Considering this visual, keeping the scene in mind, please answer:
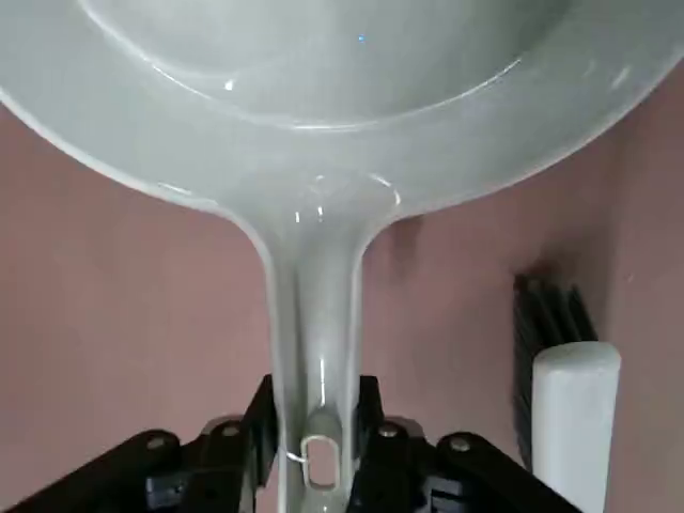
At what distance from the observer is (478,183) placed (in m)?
0.12

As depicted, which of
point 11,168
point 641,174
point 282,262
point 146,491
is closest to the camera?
point 146,491

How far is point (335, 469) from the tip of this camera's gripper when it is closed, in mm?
25

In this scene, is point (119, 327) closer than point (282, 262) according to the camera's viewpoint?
No

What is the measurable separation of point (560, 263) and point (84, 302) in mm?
289

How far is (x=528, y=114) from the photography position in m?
0.13

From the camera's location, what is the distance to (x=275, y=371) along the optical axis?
13.2 cm

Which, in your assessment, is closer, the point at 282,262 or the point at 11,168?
the point at 282,262

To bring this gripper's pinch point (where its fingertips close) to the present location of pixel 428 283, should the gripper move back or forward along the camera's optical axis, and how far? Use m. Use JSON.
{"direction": "forward", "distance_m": 0.082}

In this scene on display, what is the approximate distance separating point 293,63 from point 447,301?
15.4 centimetres

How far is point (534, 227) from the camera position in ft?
0.71

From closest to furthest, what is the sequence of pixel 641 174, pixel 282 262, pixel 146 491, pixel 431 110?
1. pixel 146 491
2. pixel 282 262
3. pixel 431 110
4. pixel 641 174

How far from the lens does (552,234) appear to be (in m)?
0.22

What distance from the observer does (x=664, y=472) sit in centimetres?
29.4

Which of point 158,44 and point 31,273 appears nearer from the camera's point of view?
point 158,44

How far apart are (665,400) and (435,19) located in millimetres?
272

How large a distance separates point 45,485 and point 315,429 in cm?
37.4

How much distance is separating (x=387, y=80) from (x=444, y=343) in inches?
6.47

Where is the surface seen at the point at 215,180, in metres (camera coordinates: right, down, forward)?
(-0.040, -0.026, 0.130)

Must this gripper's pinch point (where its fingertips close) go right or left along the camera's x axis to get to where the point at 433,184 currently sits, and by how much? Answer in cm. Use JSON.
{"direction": "right", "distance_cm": 3.5}

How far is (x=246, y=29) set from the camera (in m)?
0.15

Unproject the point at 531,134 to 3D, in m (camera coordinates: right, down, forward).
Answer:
(0.055, -0.037, 0.120)

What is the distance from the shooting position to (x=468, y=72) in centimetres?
14.5

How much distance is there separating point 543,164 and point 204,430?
0.12 metres

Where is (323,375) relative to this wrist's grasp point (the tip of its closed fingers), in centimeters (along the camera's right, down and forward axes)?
(0.1, -1.3, -1.8)

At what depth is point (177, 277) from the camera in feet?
0.82

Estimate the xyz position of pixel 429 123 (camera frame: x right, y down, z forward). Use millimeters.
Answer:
(30, -49, 146)
